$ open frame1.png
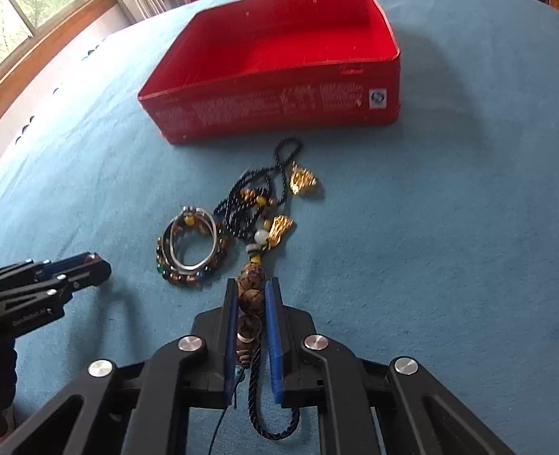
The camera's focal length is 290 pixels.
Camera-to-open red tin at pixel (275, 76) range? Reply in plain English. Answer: 8.3 inches or so.
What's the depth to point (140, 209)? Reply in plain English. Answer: The camera is 10.2 inches from point (140, 209).
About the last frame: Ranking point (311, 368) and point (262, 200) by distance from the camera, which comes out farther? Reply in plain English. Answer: That's point (262, 200).
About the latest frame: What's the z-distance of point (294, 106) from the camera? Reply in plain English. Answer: It's about 9.3 inches away.
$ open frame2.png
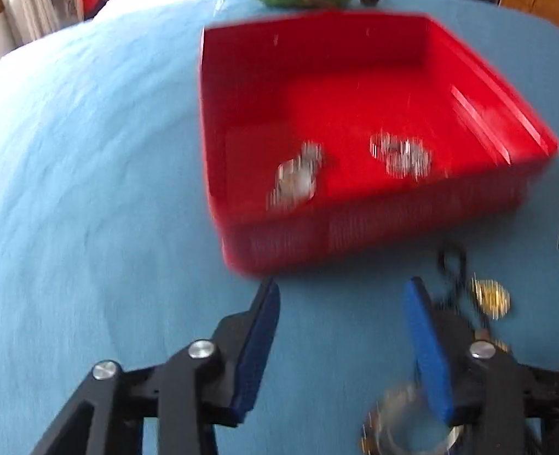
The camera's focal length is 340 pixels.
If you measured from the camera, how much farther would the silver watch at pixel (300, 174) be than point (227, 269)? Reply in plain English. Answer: Close to 1.3 inches.
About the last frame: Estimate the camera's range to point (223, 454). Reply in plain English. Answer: About 5.9 inches.
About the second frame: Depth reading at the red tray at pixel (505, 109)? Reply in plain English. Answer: Somewhere near 9.1 inches.
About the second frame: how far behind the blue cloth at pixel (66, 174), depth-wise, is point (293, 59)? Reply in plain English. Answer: by 2.0 inches
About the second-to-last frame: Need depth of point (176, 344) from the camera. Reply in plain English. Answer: I'd say 2.9 inches.
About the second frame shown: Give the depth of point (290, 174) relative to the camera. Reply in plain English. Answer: I'd estimate 9.7 inches.
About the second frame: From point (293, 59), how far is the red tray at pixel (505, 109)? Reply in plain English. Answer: About 8.5 inches, straight-line.
